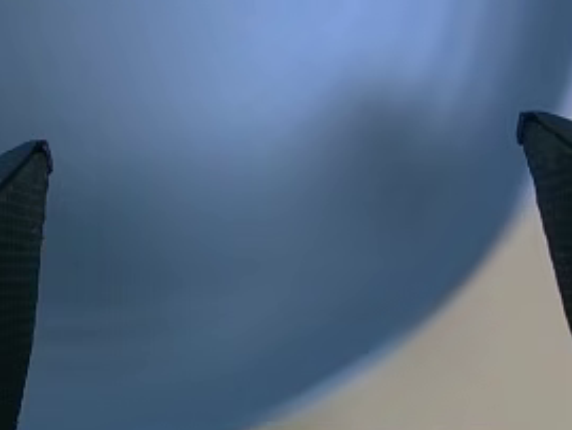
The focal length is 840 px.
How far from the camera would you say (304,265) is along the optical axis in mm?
183

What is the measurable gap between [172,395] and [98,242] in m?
0.036

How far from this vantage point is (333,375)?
0.177 m

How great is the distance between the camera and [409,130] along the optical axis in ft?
0.595

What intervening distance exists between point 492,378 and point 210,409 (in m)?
0.060

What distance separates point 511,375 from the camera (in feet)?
0.606

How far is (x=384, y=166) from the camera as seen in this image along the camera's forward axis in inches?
7.16

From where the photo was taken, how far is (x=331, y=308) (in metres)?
0.182

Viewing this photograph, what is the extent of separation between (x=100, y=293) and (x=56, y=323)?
1.2 cm

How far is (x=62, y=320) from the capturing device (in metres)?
0.184

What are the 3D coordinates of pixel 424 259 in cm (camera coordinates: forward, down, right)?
(18.1, 0.9, 2.9)

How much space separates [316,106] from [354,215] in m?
0.025

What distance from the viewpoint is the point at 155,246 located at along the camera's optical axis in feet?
0.600

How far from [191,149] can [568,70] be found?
82 mm

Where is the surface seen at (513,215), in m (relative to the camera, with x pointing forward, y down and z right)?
(0.179, 0.000, 0.047)

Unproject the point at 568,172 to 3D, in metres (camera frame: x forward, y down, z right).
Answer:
(0.115, -0.006, 0.038)

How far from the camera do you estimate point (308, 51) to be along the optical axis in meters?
0.181

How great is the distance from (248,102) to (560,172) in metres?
0.081
